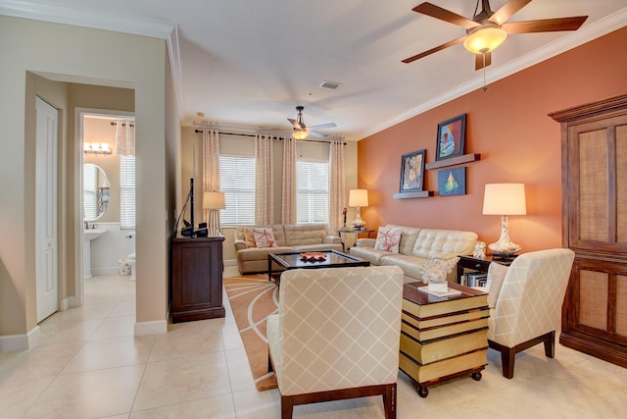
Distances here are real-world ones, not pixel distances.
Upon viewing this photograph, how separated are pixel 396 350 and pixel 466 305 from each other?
2.20ft

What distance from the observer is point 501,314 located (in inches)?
88.0

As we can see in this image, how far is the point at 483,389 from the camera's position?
208 cm

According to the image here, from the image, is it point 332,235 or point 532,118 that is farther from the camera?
point 332,235

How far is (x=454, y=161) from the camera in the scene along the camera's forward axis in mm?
4547

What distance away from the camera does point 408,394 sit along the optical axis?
2.01 meters

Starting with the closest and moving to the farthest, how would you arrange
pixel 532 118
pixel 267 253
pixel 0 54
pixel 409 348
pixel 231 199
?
1. pixel 409 348
2. pixel 0 54
3. pixel 532 118
4. pixel 267 253
5. pixel 231 199

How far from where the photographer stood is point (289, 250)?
18.8 feet

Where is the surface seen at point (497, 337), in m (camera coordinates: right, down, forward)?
(1.36, 0.94, 2.26)

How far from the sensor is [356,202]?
6.57m

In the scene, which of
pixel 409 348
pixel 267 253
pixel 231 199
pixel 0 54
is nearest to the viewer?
pixel 409 348

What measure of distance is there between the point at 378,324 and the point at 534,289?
1.33 meters

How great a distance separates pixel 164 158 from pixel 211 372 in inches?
78.6

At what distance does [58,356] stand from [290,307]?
235cm

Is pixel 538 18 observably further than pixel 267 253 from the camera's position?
No

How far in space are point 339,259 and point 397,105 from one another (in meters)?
2.82

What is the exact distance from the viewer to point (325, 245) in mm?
6207

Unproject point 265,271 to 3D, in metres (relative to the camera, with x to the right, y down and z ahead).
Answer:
(-0.90, 1.15, 5.67)

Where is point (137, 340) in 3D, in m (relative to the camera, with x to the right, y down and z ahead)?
(-1.64, 1.22, 2.85)

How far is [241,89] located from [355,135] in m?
3.47

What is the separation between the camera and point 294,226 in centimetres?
666

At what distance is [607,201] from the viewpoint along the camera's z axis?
8.23 feet

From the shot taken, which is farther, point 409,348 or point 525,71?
point 525,71
